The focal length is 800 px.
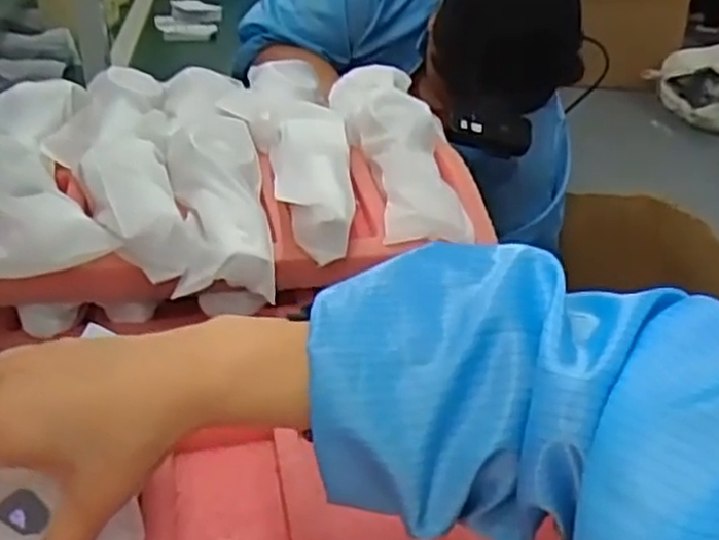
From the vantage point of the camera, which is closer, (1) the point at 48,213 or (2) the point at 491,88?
(1) the point at 48,213

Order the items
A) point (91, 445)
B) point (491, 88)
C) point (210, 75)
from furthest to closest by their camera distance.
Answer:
point (491, 88)
point (210, 75)
point (91, 445)

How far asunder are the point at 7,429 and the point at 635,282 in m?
1.093

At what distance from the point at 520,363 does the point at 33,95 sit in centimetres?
55.9

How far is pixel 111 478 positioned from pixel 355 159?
17.14 inches

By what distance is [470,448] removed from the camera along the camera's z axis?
0.348m

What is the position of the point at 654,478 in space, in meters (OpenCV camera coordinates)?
(0.101, 0.072, 0.277)

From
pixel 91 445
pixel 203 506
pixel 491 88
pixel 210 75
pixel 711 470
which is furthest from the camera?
pixel 491 88

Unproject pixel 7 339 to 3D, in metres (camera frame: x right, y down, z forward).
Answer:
(-0.262, 0.052, 0.593)

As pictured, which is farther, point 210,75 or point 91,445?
point 210,75

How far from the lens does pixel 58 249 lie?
0.542m

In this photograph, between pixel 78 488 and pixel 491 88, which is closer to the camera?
pixel 78 488

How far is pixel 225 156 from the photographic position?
619 millimetres

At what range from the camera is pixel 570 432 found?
32.1 cm

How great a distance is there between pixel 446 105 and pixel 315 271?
42.8cm

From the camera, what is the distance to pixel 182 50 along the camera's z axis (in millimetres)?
1420

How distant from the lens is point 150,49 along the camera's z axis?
1.437 meters

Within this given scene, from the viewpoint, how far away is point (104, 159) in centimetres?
62.7

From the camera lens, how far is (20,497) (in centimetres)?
38.5

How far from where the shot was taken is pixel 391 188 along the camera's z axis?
647mm

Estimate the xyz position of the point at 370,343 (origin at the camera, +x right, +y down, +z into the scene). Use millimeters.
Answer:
(5, 32, 352)

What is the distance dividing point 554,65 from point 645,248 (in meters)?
0.404
